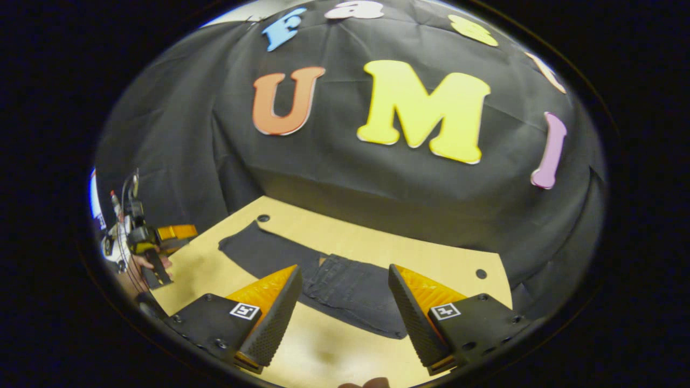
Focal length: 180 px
Compute the norm of the vector from point (419,141) to point (385,296). Measure in millimeters. Answer in a sentence.
Between point (419,141) and point (385,296), the distance is 453 millimeters.
I'd like the distance from the camera to point (397,111). Measure in millimeters. Answer in a sentence.
The estimated depth of point (397,111) from the camera is 378 millimeters.
Less than 200 millimeters from the camera: is that where the table near (430,258) is? Yes or no?
No
From the camera's point of view, is point (371,212) more than 300 millimeters away? Yes or no?
Yes
